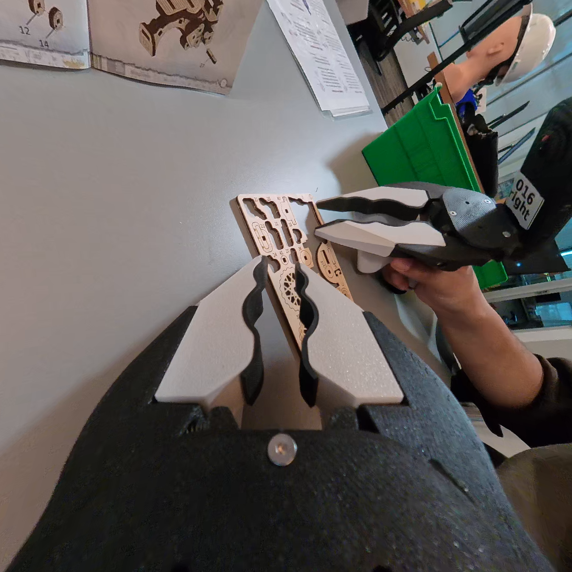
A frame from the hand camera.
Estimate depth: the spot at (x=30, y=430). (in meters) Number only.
0.08
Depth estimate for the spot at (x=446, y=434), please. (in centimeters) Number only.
6
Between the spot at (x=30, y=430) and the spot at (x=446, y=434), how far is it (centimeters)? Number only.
12
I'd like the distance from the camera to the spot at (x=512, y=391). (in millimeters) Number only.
326
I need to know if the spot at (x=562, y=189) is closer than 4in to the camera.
No
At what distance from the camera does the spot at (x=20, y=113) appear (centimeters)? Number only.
9
